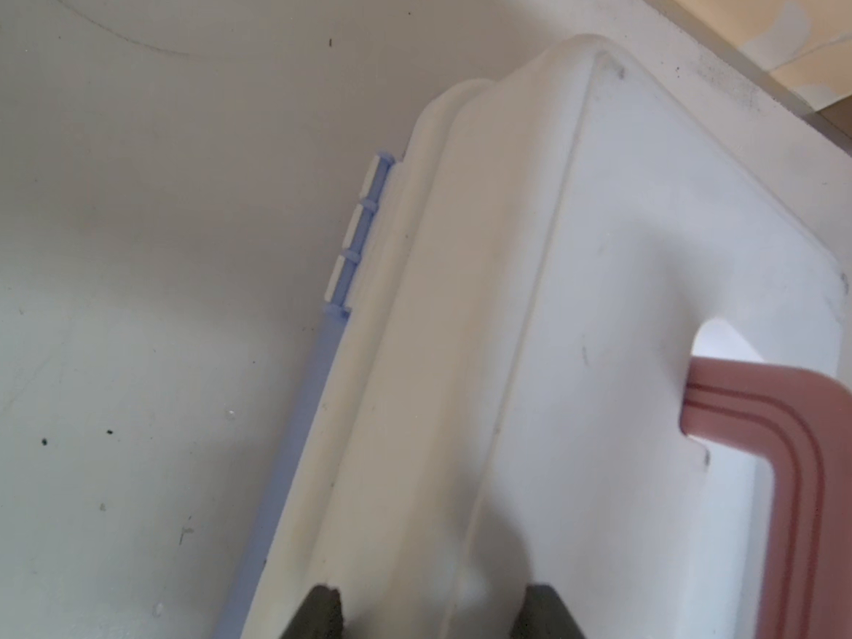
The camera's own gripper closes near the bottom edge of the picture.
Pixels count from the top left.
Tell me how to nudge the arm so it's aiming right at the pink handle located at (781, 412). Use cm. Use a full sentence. The end effector points straight at the pink handle located at (781, 412) after shifting 6.8 cm to the right and 3.4 cm up.
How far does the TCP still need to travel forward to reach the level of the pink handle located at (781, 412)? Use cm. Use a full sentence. To be level with the pink handle located at (781, 412), the gripper must still advance 1.5 cm.
